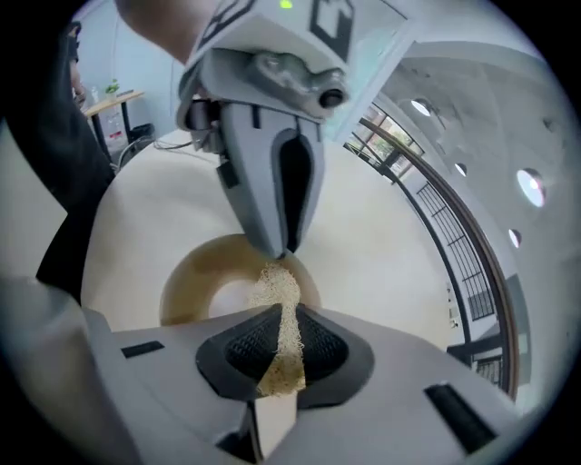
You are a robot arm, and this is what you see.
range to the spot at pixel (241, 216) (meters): 0.09
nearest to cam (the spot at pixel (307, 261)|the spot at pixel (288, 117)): spot at pixel (288, 117)
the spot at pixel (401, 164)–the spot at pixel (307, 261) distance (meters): 6.50
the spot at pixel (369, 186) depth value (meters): 0.43
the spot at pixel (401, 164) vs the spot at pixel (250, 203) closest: spot at pixel (250, 203)
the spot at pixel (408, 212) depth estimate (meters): 0.47
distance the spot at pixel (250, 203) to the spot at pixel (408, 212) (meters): 0.66
